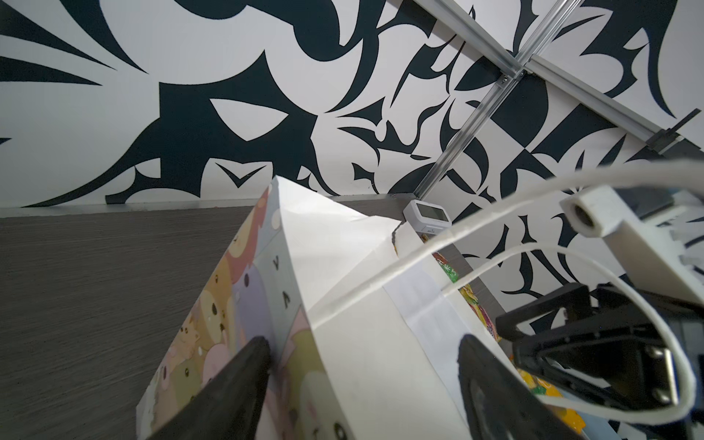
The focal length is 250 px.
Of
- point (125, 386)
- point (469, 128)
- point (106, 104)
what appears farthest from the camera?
point (469, 128)

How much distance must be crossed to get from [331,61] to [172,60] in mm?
218

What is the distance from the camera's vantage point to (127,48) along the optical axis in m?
0.28

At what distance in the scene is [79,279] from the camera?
28.6cm

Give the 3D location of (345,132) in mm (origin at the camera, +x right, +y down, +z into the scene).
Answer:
(-32, -156, 527)

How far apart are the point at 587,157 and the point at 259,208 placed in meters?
0.73

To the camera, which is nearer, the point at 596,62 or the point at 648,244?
the point at 648,244

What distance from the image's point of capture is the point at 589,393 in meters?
0.15

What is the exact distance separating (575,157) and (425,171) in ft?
1.23

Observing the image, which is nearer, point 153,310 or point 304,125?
point 153,310

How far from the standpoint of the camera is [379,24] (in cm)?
39.8

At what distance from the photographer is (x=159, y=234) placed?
14.16 inches

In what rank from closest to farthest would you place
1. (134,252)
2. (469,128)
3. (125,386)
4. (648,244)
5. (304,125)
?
1. (648,244)
2. (125,386)
3. (134,252)
4. (304,125)
5. (469,128)

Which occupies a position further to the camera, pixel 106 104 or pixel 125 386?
pixel 106 104

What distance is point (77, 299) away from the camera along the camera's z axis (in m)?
0.27

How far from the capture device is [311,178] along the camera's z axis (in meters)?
0.56

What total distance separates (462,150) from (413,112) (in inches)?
10.43

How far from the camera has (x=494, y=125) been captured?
0.70 meters

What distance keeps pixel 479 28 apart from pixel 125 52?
0.54m

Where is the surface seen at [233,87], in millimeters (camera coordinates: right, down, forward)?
(-186, -168, 356)

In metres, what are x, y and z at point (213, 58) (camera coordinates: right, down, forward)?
(-0.194, -0.186, 0.321)

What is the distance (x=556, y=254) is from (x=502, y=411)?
706mm

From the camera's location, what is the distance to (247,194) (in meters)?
0.50
